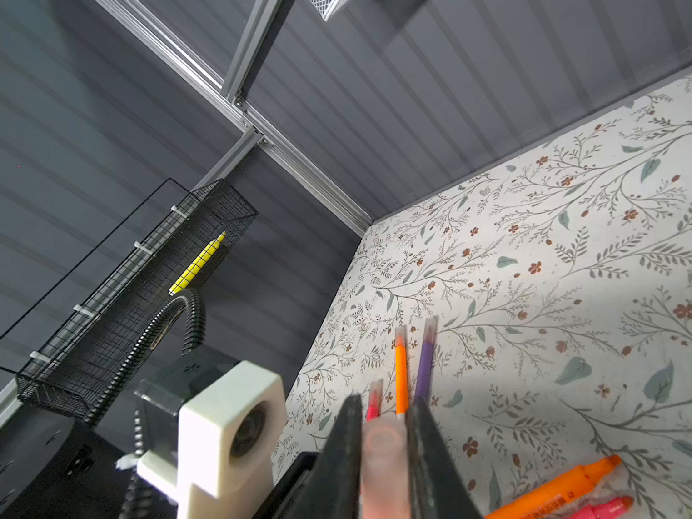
If a cloth is pulled across the picture starting from the right edge, which gets covered first: the orange pen at 567,487 or the pen cap at 382,459?
Answer:
the orange pen
If the purple pen at 422,366 were turned to face the orange pen at 567,487, would it be facing to the right or left in the photo?
Answer:
right
In the camera's view, which direction should the gripper travel to get farther from the purple pen at 422,366, right or left?
Answer:
left
Which direction should the purple pen at 422,366 be pushed, toward the camera or away from the camera, so it ends up the same distance from the lens as the orange pen at 567,487?
Answer:
toward the camera
